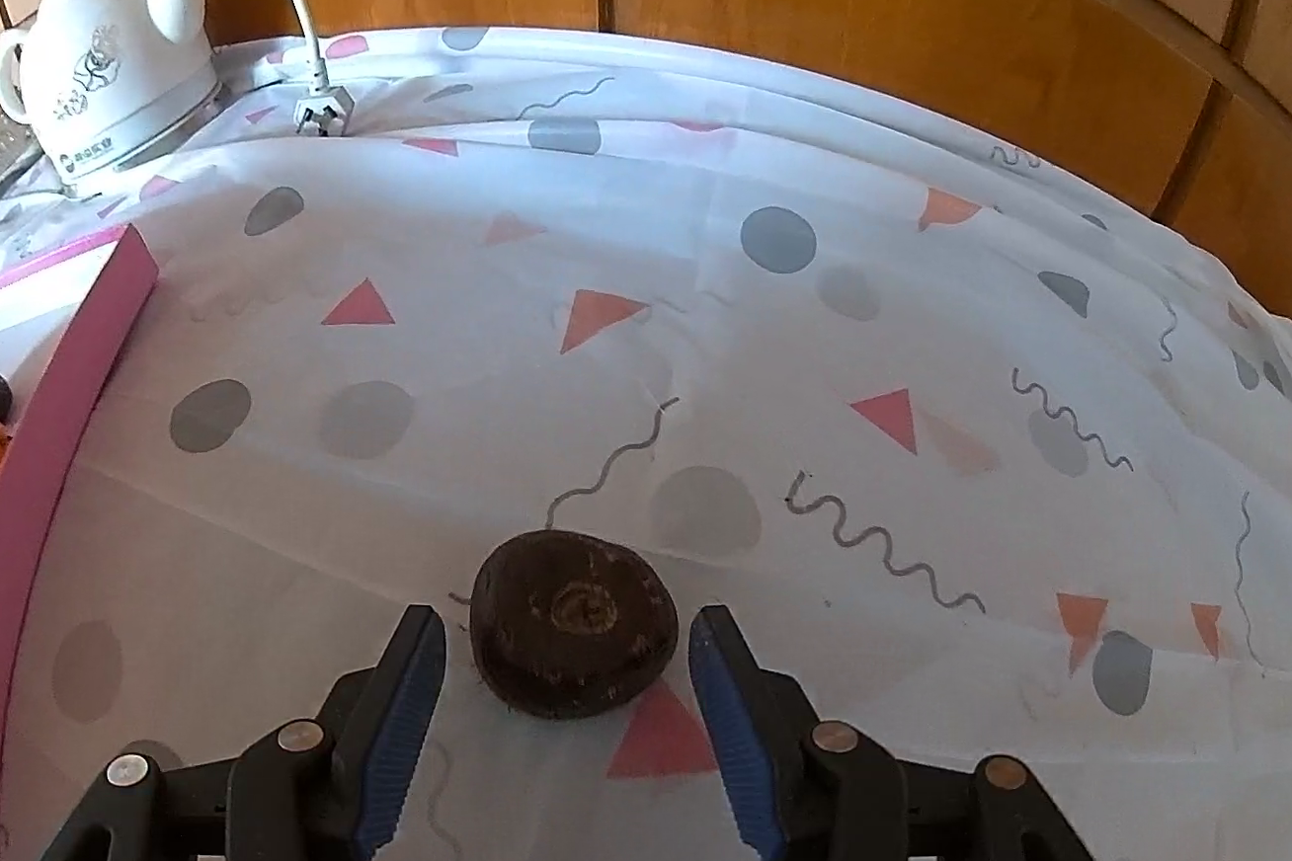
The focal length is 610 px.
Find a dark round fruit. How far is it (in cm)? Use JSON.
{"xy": [570, 616], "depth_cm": 12.1}
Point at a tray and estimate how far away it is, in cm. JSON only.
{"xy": [54, 322], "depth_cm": 21.3}
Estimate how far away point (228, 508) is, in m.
0.15
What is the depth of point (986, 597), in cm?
13.9
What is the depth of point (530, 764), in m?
0.12
